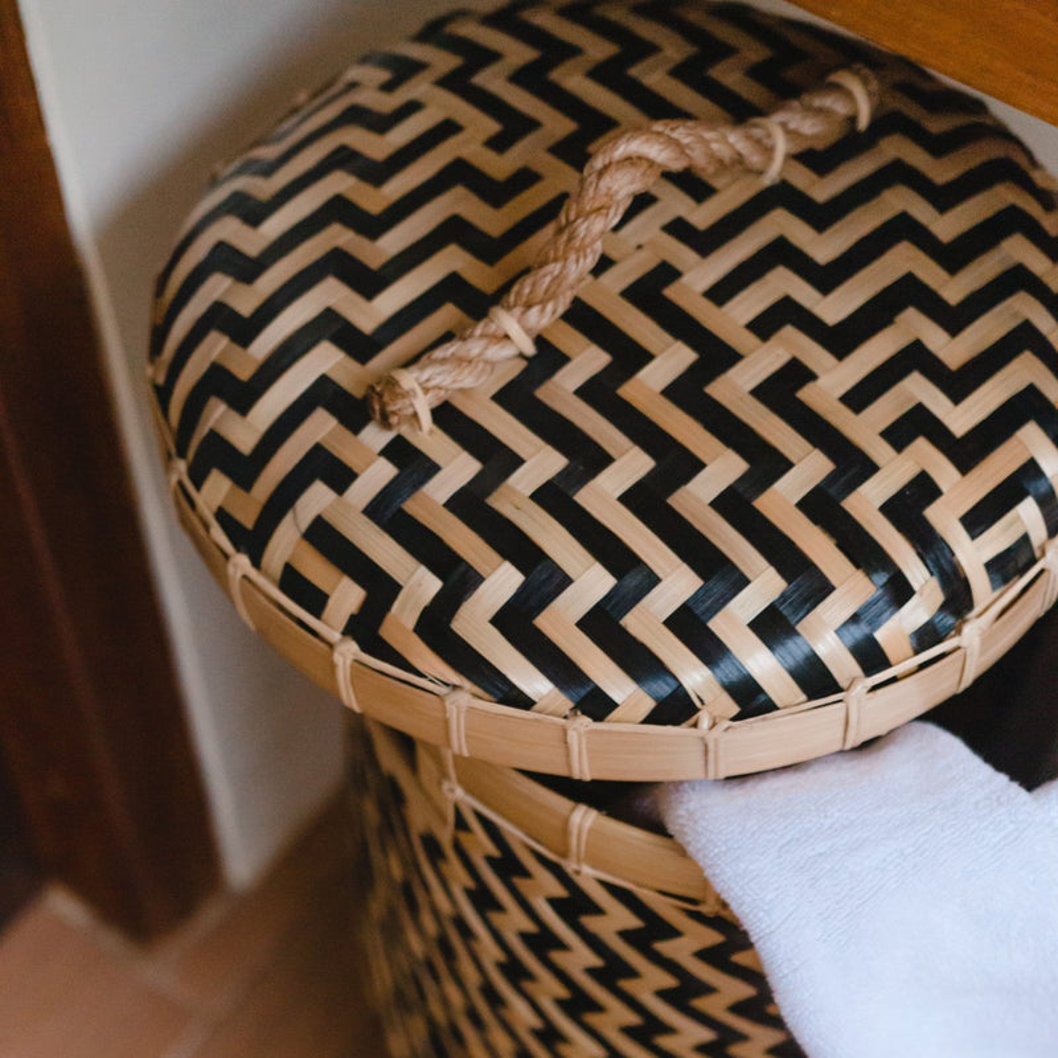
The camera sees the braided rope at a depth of twenty-six inches.
